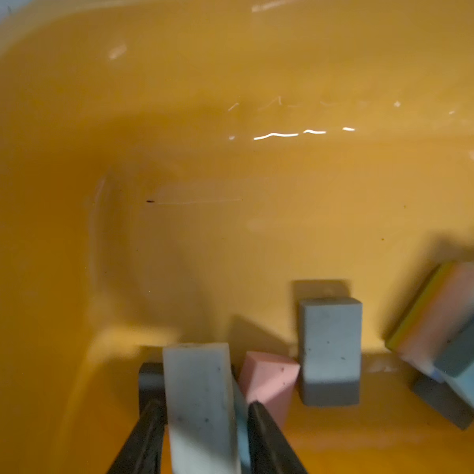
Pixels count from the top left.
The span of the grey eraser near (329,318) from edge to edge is 1.0 in.
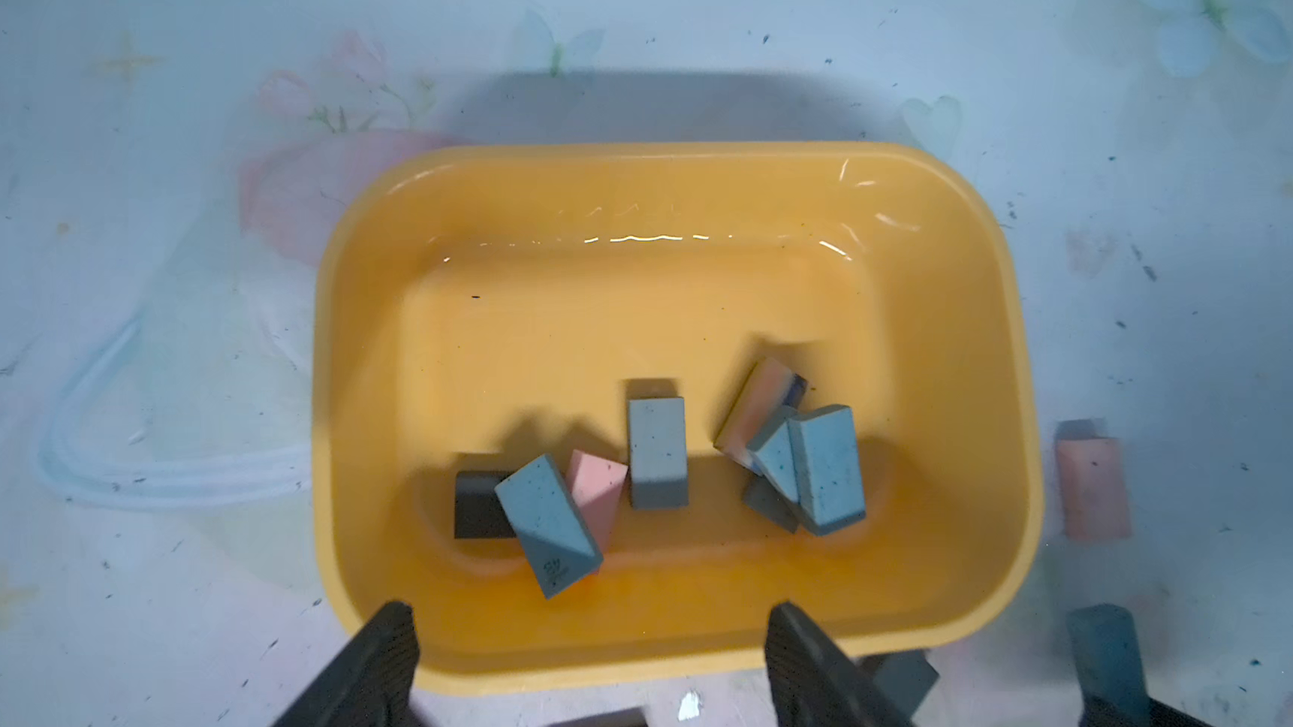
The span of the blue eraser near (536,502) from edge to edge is 1.0 in.
